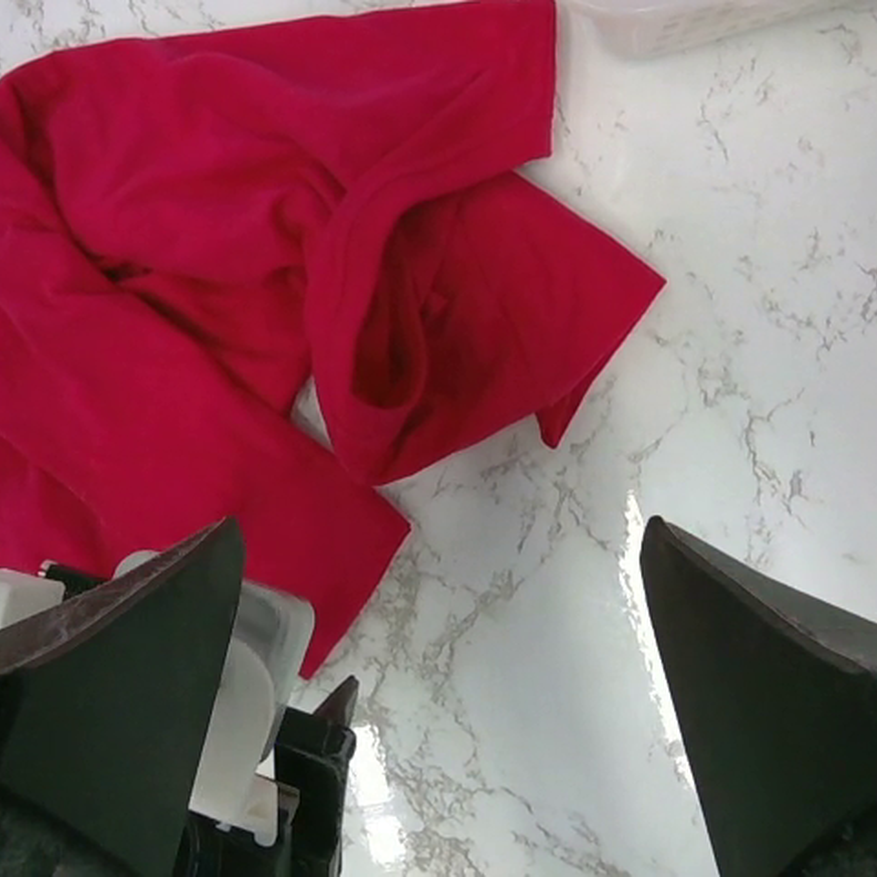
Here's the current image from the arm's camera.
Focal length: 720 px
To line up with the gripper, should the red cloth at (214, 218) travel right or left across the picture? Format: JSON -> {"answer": "right"}
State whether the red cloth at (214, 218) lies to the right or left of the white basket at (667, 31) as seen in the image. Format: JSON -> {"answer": "left"}
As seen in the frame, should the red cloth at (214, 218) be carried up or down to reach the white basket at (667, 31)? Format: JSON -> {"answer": "up"}
